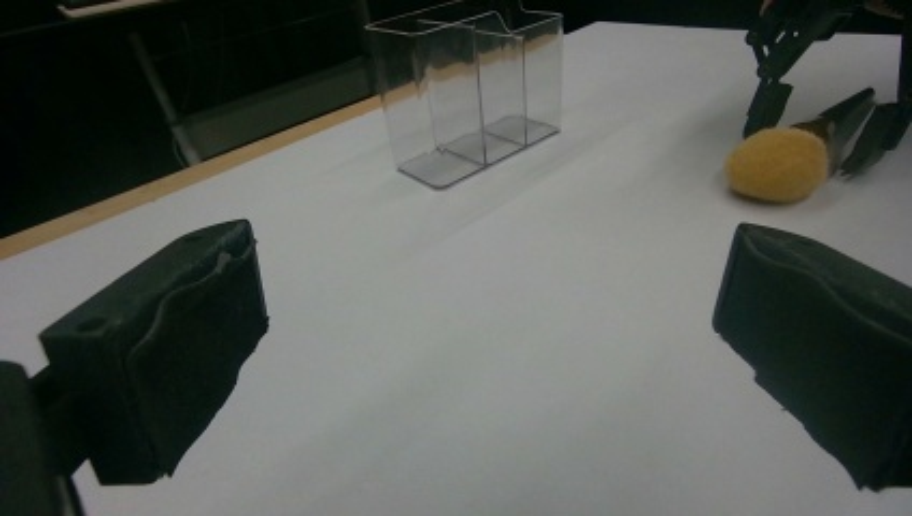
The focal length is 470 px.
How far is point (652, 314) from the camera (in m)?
0.207
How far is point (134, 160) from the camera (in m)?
1.570
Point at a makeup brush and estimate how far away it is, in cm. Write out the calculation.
Pixel: (784, 162)
Edge pixels: (796, 125), (819, 183)
Apparent span = √((819 - 796)² + (183 - 125)²) = 62 px
Real span ≈ 3.4 cm
Depth = focal length × real span / apparent span = 470 × 3.4 / 62 = 25.8 cm
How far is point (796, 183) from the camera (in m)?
0.251
